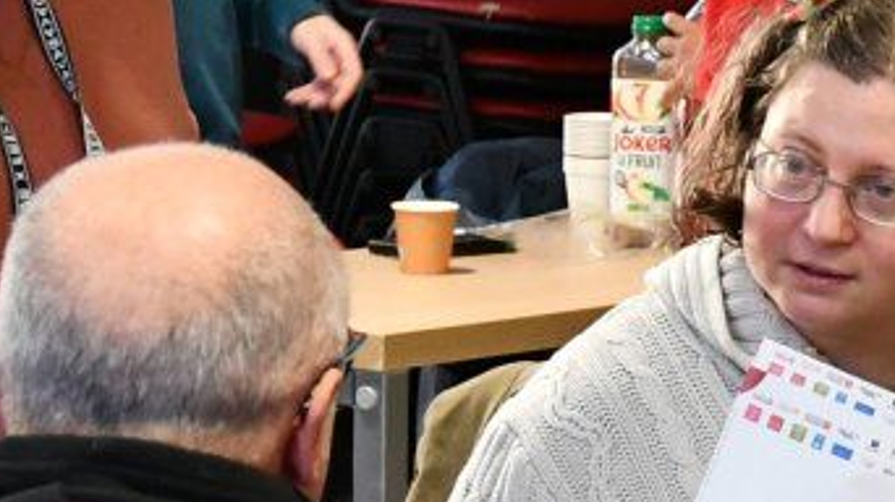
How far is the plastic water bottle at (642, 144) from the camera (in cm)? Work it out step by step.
Edges: (644, 13), (642, 245)
True size ≈ 27.3 cm
Apparent size = √((644 - 642)² + (245 - 13)²) = 232 px
Focal length ≈ 4160 px
Distance from the camera = focal length · true size / apparent size = 4160 · 27.3 / 232 = 489.5 cm
